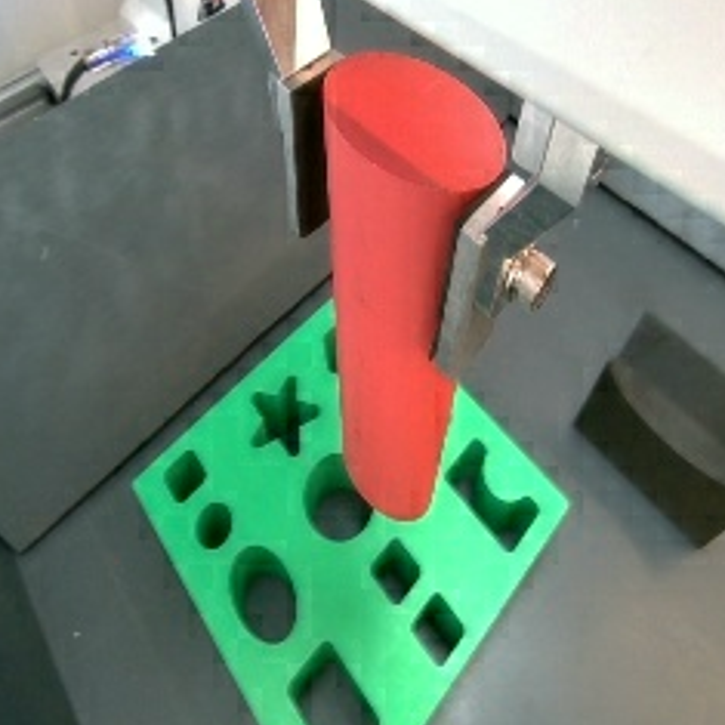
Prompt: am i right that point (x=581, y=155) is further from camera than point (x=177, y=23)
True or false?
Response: false

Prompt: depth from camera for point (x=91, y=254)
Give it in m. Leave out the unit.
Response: 0.395

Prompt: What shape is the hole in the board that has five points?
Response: Star

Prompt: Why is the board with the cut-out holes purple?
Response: The board with the cut-out holes is actually green, not purple.

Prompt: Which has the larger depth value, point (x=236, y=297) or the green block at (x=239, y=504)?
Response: point (x=236, y=297)

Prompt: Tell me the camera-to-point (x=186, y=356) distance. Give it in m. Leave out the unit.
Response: 0.442

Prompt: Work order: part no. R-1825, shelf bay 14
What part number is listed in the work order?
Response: R-1825

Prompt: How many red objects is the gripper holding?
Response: The gripper is holding one red object.

